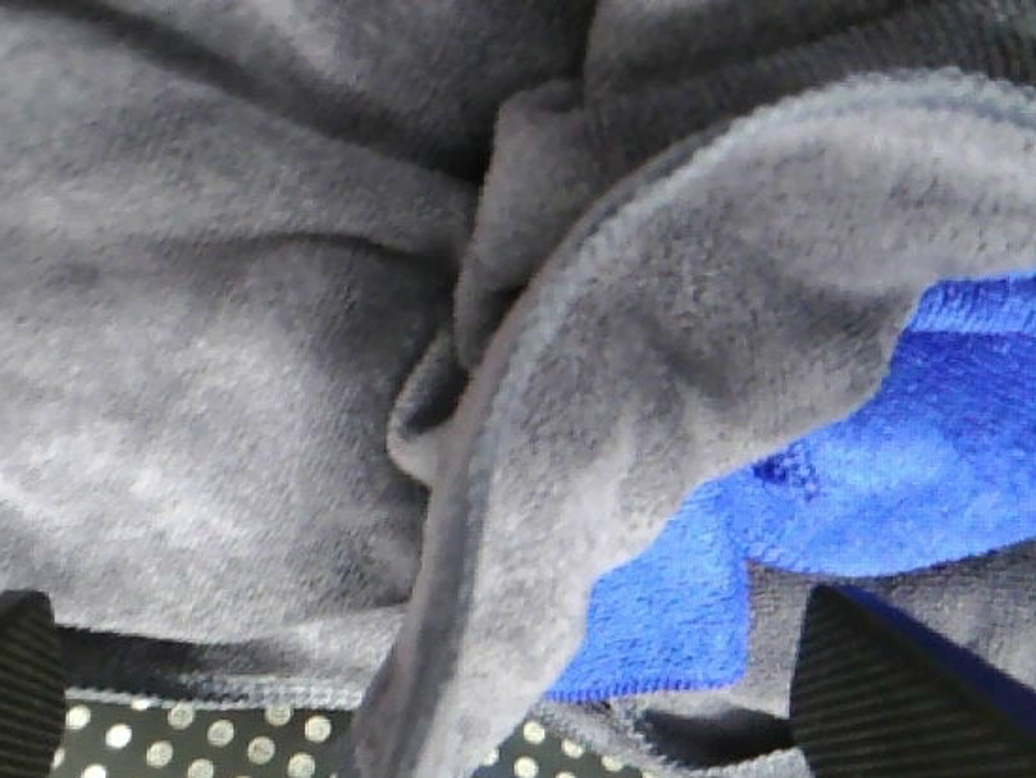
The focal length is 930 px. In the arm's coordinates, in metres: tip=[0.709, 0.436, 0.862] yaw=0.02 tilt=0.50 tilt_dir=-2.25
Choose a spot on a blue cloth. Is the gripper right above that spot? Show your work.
Blue cloth: at (886, 490)
Where the gripper would land: (428, 655)
Offset right in the picture ~ 0.060 m
Offset up in the picture ~ -0.008 m (measured parallel to the ground, though from here the point appears above the landing spot)
Picture right, in the arm's axes = (cos(yaw), sin(yaw)) = (cos(0.02), sin(0.02)) = (1.000, 0.020)
Picture up, in the arm's axes = (-sin(yaw), cos(yaw)) = (-0.020, 1.000)
Move = offset right * picture right + offset up * picture up = 0.060 * (1.000, 0.020) + (-0.008) * (-0.020, 1.000) = (0.060, -0.007) m
Target = tip + move = (0.709, 0.436) + (0.060, -0.007) = (0.769, 0.429) m
Length of the move = sqrt(0.060**2 + (-0.007)**2) = 0.060 m
Lined up (within 0.02 m)? 0.060 >= 0.02, so no
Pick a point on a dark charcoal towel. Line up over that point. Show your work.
Dark charcoal towel: at (208, 340)
Where the gripper would land: (428, 655)
Offset right in the picture ~ -0.050 m
Offset up in the picture ~ 0.013 m
Picture right, in the arm's axes = (cos(yaw), sin(yaw)) = (cos(0.02), sin(0.02)) = (1.000, 0.020)
Picture up, in the arm's axes = (-sin(yaw), cos(yaw)) = (-0.020, 1.000)
Move = offset right * picture right + offset up * picture up = -0.050 * (1.000, 0.020) + 0.013 * (-0.020, 1.000) = (-0.050, 0.012) m
Target = tip + move = (0.709, 0.436) + (-0.050, 0.012) = (0.659, 0.448) m
Length of the move = sqrt((-0.050)**2 + 0.012**2) = 0.051 m
Lined up before moving (within 0.02 m)? 0.051 >= 0.02, so no
